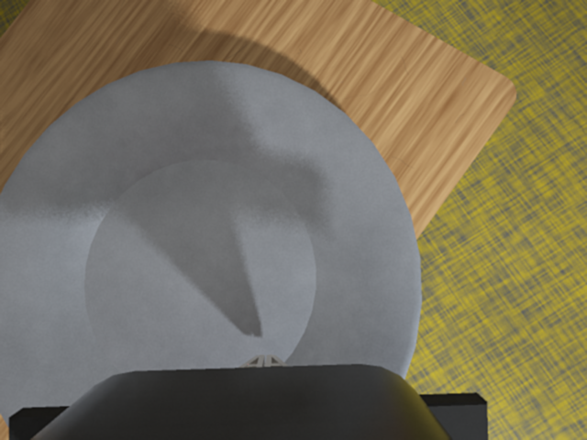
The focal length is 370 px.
**Question:** Estimate depth: the plate @ 200,236. Use meters.
**Answer:** 0.174

**Question:** Quick check: how far is the plate @ 200,236 from point 282,304? Use meters.
**Answer:** 0.050

**Question:** Farther one, point 138,26 or point 49,334?
**Answer:** point 138,26

**Question:** how far away is point 472,245 from the camera in this shot
Use meters.
**Answer:** 0.163

**Question:** distance from camera to point 363,120? Use meters.
**Answer:** 0.176

